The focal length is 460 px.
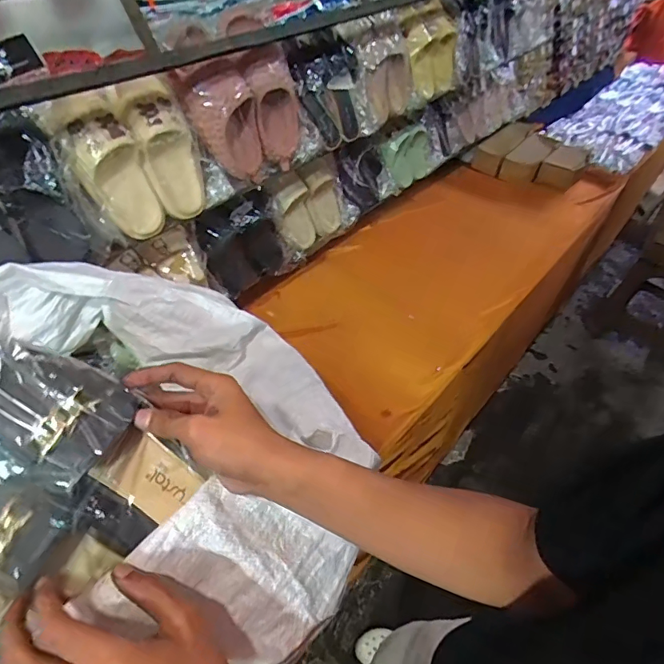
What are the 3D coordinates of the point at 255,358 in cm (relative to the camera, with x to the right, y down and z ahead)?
(-9.8, 3.3, 58.5)

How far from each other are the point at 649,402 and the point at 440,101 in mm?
1651

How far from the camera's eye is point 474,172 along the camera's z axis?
5.469ft

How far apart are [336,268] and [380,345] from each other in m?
0.604

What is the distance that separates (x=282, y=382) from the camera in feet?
1.835

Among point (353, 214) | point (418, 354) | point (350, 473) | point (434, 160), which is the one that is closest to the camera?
point (350, 473)

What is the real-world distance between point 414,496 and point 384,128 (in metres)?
1.080

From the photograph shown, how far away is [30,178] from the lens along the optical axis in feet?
1.982

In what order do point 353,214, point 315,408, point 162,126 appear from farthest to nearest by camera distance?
point 353,214 > point 162,126 > point 315,408

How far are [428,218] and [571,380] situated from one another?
1.025m

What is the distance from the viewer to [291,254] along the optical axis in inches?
44.16

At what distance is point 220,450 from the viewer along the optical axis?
334mm

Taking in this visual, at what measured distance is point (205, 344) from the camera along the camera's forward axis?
55.9cm

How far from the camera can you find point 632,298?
2.167m

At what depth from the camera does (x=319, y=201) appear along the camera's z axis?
1.156m

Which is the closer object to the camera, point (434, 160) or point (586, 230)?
point (434, 160)

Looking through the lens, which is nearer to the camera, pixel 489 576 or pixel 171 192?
pixel 489 576

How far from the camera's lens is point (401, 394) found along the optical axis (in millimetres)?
1963

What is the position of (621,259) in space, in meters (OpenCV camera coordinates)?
(1.590, -0.398, 2.510)

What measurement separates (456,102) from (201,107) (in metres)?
0.977

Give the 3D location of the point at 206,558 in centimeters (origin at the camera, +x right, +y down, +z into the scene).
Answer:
(-10.1, 18.2, 36.7)
